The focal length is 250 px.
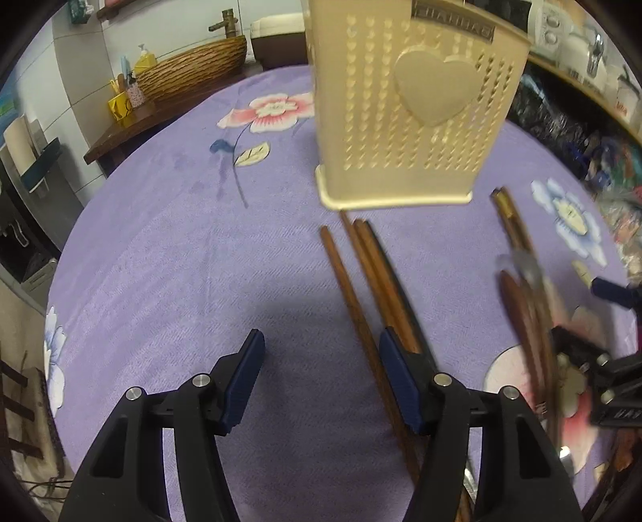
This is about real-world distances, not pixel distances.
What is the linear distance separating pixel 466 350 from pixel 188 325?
163mm

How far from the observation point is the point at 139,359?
4.60 inches

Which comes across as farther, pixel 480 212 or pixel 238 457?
pixel 480 212

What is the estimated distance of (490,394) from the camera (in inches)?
2.50

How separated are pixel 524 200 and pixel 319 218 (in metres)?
0.22

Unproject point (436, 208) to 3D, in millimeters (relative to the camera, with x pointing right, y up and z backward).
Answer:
(91, 49, -177)

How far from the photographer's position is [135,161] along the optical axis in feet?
0.86

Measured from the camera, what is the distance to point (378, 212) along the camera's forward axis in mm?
174

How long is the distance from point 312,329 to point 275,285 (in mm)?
35

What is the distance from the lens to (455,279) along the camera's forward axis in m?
0.14

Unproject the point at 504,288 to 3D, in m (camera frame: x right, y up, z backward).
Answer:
(0.120, -0.013, -0.129)

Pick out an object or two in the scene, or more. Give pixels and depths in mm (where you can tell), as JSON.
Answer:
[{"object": "woven basket", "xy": [192, 72]}, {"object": "cream perforated utensil holder", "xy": [413, 108], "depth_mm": 110}, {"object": "purple flowered tablecloth", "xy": [180, 249], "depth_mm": 162}]

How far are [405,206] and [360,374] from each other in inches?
5.00

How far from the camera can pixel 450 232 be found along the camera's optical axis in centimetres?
16.3

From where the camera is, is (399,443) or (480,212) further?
(480,212)

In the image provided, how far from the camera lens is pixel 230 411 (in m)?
0.07

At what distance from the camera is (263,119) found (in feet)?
0.92

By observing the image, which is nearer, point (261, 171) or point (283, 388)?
point (283, 388)
